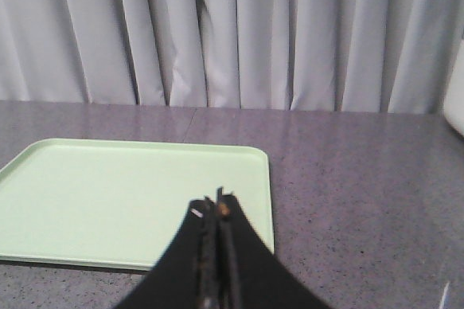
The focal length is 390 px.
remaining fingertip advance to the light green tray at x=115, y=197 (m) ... 0.342
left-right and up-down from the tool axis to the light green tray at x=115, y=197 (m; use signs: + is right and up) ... (-0.124, -0.199)
